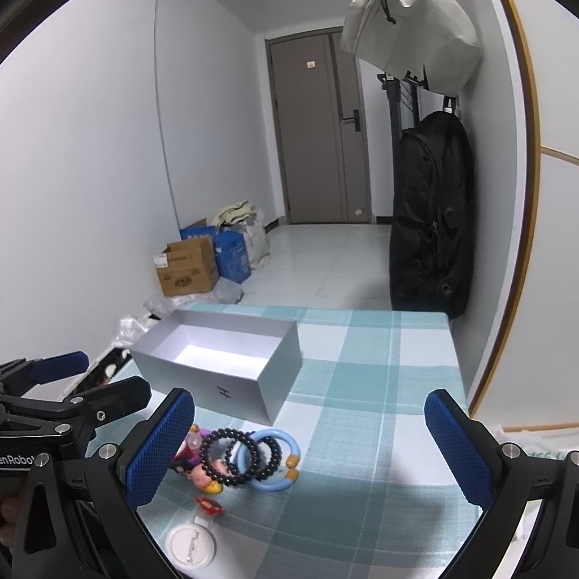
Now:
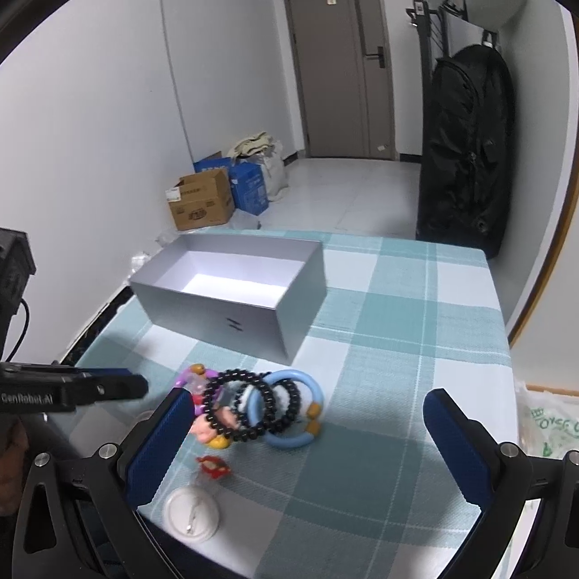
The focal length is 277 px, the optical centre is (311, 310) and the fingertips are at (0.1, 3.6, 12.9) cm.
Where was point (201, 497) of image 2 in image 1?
[199, 532]
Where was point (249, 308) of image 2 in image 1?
[235, 379]
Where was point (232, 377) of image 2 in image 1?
[223, 435]
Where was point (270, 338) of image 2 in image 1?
[254, 404]
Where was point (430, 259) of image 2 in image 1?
[395, 327]
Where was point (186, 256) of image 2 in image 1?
[179, 329]
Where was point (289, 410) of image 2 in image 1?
[272, 461]
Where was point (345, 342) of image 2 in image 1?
[318, 405]
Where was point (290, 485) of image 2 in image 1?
[274, 521]
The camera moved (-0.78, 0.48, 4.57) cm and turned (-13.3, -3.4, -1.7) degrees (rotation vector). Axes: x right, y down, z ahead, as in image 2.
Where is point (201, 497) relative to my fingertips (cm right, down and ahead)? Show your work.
In image 1: (199, 532)
Lens distortion: too large to triangulate
Depth by eye: about 14.4 cm
Right of the camera: about -7.4 cm
Down from the camera: about 12.6 cm
From the fingertips = (right, down, depth) - fingertips = (-7.4, 12.6, 14.4) - (0.1, 3.6, 12.9) = (-7.5, 9.0, 1.5) cm
Between the fingers? no
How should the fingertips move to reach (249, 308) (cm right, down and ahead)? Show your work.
In image 1: (235, 379)
Lens distortion: small
With the camera's turn undone = (235, 379) rotated by (13.3, 3.4, 1.7) degrees = (253, 311)
Shift in x = 253 - 249 = 4 px, too small to triangulate
Depth by eye: about 19.0 cm
Right of the camera = (x - centre x) * depth / focal length = (249 - 311) * 19.0 / 277 = -4.3 cm
Down from the camera = (y - centre y) * depth / focal length = (308 - 310) * 19.0 / 277 = -0.1 cm
From the fingertips = (right, down, depth) - fingertips = (-4.3, -0.1, 19.0) - (0.1, 3.6, 12.9) = (-4.4, -3.7, 6.1) cm
Between the fingers? no
